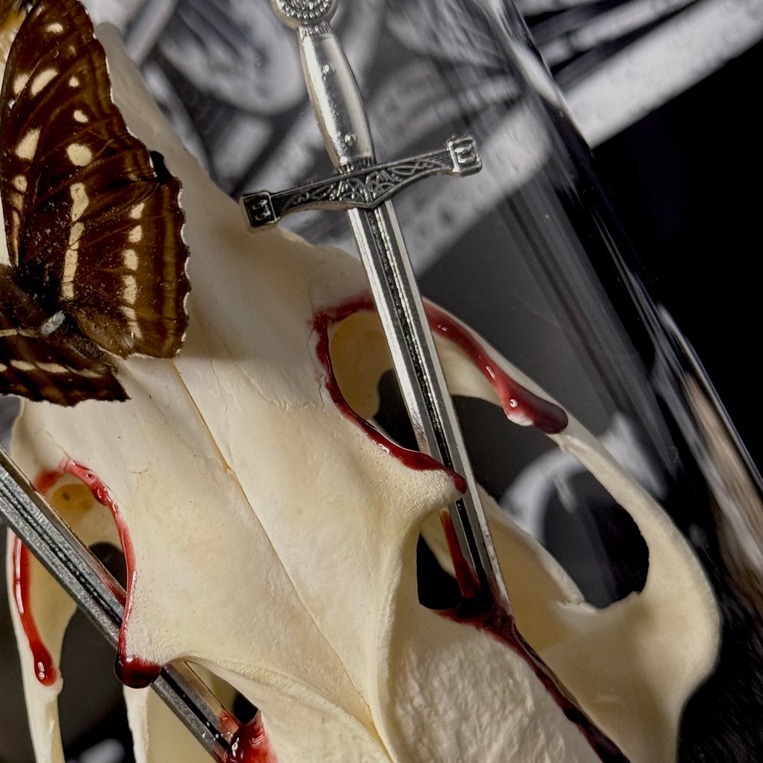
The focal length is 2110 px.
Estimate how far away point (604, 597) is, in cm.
31.4
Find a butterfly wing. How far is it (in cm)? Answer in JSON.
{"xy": [88, 188], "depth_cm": 25.2}
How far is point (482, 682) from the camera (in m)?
0.280
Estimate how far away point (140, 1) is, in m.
0.314
